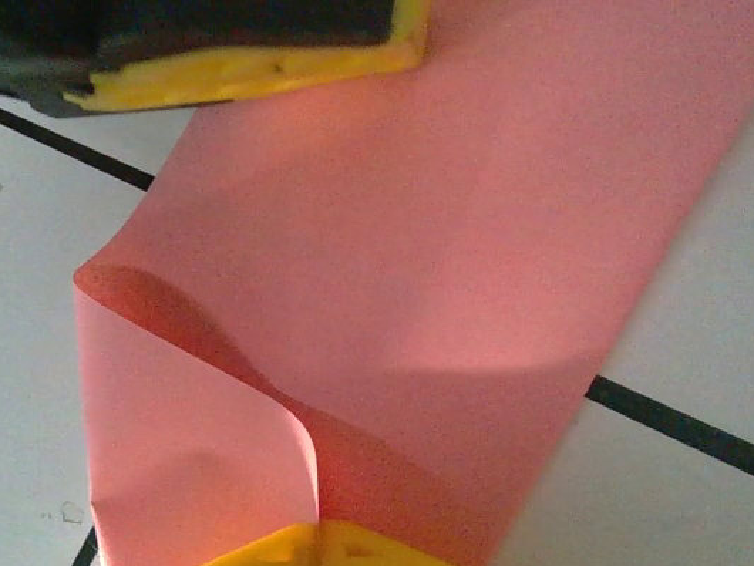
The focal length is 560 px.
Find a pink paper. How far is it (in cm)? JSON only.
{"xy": [411, 256], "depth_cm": 10.1}
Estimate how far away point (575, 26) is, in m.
0.10
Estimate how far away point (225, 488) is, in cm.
10.2
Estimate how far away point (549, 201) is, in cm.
9.4
